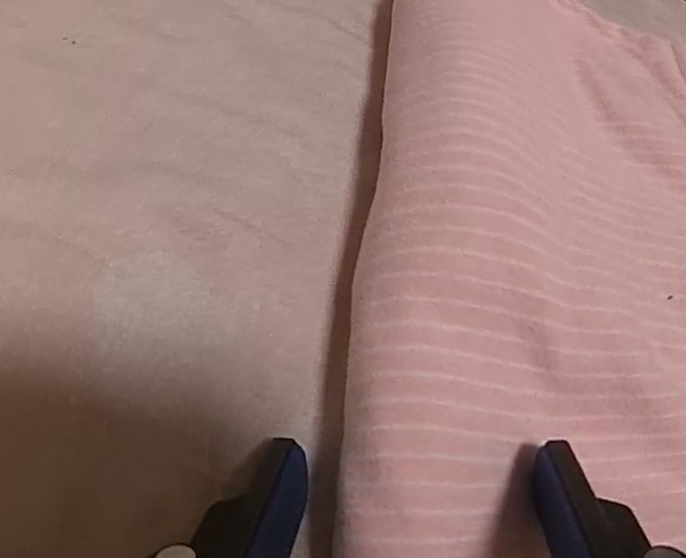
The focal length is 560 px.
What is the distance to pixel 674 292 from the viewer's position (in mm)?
127

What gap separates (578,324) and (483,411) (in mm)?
33

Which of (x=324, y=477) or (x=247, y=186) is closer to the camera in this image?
(x=324, y=477)

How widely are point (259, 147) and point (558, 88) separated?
0.085 m

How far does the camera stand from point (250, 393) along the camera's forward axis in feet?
0.321

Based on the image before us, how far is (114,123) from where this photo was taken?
0.117m

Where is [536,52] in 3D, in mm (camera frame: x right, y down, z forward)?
(53, -65, 143)

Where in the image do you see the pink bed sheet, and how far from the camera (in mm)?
(21,178), 104 mm

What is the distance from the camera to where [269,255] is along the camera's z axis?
0.367ft

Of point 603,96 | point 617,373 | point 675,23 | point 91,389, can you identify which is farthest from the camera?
point 675,23

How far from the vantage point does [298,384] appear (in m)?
0.101

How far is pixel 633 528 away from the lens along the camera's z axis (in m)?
0.071

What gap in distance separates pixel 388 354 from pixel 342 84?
8.0 cm

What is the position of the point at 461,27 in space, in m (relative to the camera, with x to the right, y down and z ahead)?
(0.029, -0.068, 0.136)

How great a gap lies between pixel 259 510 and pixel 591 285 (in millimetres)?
88

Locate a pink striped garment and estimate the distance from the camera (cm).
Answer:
(571,286), 11.6 cm

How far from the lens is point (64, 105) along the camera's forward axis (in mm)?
116

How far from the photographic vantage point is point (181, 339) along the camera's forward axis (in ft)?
0.324

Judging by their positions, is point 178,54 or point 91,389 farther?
point 178,54
